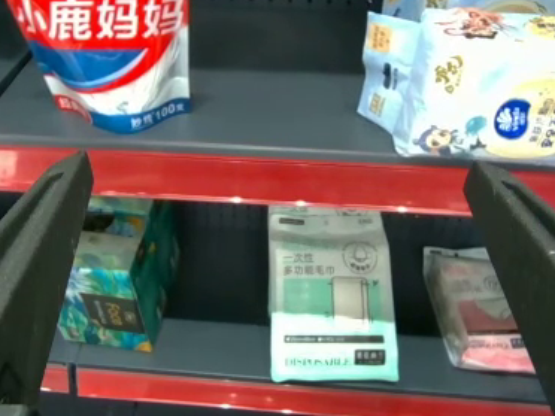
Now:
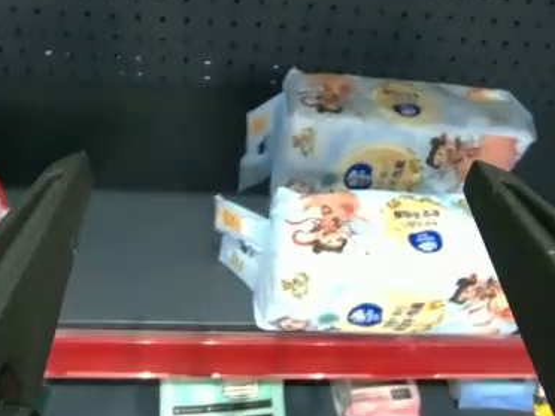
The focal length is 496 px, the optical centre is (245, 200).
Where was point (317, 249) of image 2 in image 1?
[469, 36]
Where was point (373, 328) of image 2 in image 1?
[519, 143]
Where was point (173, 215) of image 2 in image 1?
[310, 85]
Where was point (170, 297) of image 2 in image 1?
[316, 132]
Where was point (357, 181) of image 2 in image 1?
hidden
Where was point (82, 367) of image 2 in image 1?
[236, 188]
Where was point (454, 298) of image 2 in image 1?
out of view
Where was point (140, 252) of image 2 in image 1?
[284, 105]
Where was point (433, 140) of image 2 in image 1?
out of view
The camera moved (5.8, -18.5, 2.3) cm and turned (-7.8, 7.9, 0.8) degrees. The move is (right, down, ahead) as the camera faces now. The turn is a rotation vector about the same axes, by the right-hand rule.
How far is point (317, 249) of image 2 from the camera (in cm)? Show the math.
Same point in image 1: (469, 36)
Lens distortion: small
Corrected for the turn = (469, 36) rotated by (7.8, -7.9, -0.8) degrees = (398, -35)
Disparity in y = -35 - 249 = -284 px
Pixels from centre = -35 - 200 = -235 px
Depth = (focal length * move down - pixels from centre * move ahead) / disparity = (496 * (-18.5) - (-235) * 2.3) / (-284) = (-9176 - (-540.5)) / (-284) = -8635.5 / (-284) = 30.4 cm
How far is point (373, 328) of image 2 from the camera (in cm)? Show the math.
Same point in image 1: (519, 143)
Lens distortion: small
Corrected for the turn = (519, 143) rotated by (7.8, -7.9, -0.8) degrees = (440, 76)
Disparity in y = 76 - 328 = -252 px
Pixels from centre = 76 - 200 = -124 px
Depth = (focal length * move down - pixels from centre * move ahead) / disparity = (496 * (-18.5) - (-124) * 2.3) / (-252) = (-9176 - (-285.2)) / (-252) = -8890.8 / (-252) = 35.3 cm
